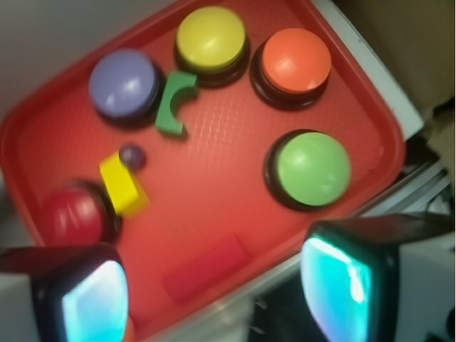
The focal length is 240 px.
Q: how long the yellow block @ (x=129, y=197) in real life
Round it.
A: roughly 7 centimetres
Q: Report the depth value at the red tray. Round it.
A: roughly 26 centimetres
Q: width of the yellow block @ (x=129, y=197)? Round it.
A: roughly 3 centimetres
